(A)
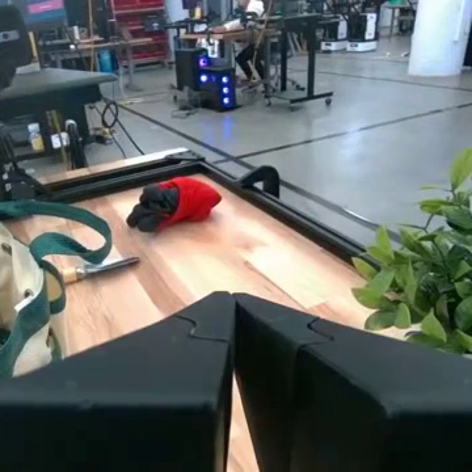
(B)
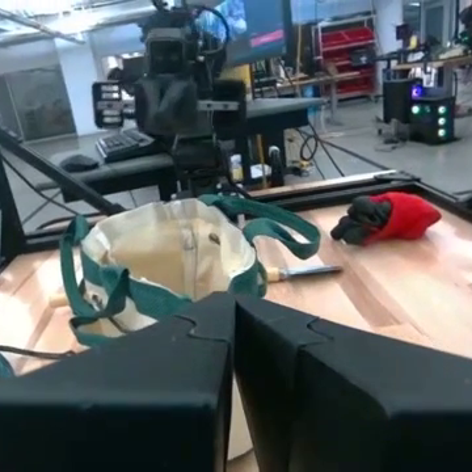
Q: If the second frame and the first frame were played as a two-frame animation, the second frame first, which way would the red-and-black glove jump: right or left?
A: left
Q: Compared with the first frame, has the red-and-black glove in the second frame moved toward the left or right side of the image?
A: right
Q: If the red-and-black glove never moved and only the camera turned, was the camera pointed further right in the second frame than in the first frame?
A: no
